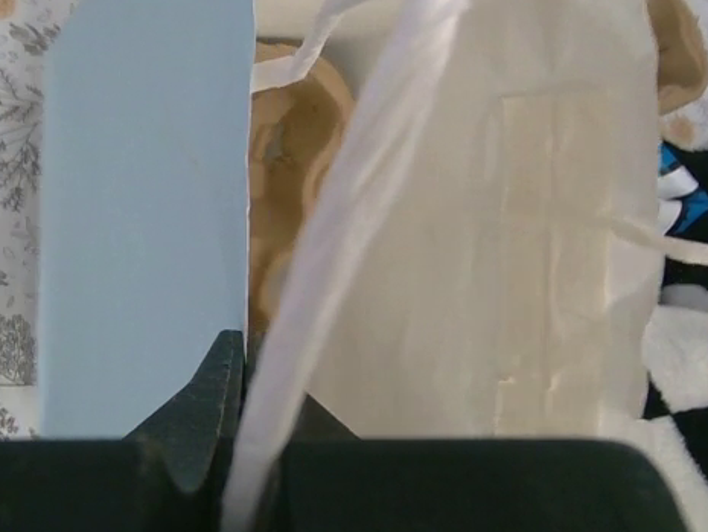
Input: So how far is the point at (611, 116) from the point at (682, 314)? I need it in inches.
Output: 11.5 in.
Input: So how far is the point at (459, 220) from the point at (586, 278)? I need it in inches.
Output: 1.7 in.
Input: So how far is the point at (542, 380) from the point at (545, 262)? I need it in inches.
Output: 1.5 in.
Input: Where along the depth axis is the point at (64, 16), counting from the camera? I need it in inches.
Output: 17.3 in.
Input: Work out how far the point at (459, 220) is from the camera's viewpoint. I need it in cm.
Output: 22.3 cm.
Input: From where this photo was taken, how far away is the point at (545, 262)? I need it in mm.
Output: 214 mm.
